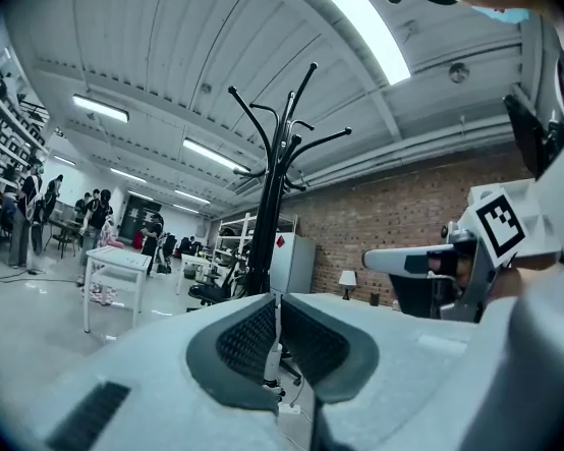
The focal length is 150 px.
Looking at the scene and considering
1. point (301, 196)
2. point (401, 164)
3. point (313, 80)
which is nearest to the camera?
point (313, 80)

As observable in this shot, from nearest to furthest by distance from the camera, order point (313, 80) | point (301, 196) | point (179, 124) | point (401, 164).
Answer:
point (313, 80), point (401, 164), point (179, 124), point (301, 196)

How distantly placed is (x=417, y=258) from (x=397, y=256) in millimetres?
23

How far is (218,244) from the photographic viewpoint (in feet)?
15.372

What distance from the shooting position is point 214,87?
1.403 meters

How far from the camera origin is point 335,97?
4.578ft

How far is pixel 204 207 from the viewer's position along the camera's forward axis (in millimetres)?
5032

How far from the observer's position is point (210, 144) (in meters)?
2.506

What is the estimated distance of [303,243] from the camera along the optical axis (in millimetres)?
2298

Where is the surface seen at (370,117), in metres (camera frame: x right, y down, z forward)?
(1.118, -1.354, 1.533)

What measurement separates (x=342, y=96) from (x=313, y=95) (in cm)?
34.2

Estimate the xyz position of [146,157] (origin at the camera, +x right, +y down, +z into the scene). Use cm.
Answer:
(-328.1, -162.1, 277.5)

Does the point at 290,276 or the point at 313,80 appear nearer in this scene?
the point at 313,80

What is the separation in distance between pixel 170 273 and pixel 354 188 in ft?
17.702

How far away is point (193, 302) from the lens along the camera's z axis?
2.562m

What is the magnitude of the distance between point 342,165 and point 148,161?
4.663m

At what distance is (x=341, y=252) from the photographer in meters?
2.195

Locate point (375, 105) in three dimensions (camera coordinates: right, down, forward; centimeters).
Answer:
(110.0, -140.0, 134.8)

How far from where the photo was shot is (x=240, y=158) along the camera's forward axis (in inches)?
112.18

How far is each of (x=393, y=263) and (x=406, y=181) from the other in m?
2.232

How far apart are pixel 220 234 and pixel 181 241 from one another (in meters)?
1.737

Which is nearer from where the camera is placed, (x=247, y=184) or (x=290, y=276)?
(x=290, y=276)

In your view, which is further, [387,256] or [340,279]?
[340,279]
